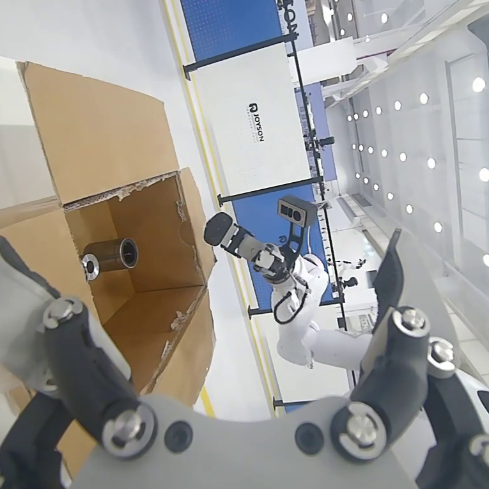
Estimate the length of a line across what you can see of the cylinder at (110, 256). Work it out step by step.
Real span ~ 5.0 cm
Endpoints: (108, 240), (112, 270)
Apparent span = sqrt((112 - 108)**2 + (270 - 240)**2) = 30 px
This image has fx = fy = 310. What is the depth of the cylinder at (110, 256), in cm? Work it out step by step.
Depth = focal length * real span / apparent span = 310 * 5.0 / 30 = 51.7 cm
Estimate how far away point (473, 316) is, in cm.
542.9
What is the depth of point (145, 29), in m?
2.360
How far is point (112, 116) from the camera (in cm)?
35.0
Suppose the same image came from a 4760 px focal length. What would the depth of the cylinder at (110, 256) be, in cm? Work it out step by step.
Depth = focal length * real span / apparent span = 4760 * 5.0 / 30 = 793.3 cm
